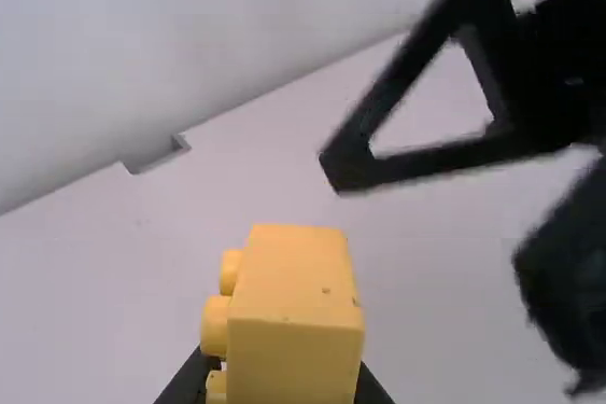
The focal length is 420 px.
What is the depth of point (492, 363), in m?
0.28
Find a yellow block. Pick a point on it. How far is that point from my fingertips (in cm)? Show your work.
Where the fingertips would meet: pixel (272, 360), depth ≈ 9.5 cm
Yellow block: pixel (284, 324), depth ≈ 5.6 cm
Forward = object depth − fingertip depth = 5.6 − 9.5 = -3.9 cm
Right of the fingertips ≈ 0.1 cm
Down from the fingertips ≈ -1.9 cm
Total distance = √(forward² + right² + down²) = √((-3.9)² + 0.1² + (-1.9)²) = 4.3 cm
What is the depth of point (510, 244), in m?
0.34
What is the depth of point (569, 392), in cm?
26.4
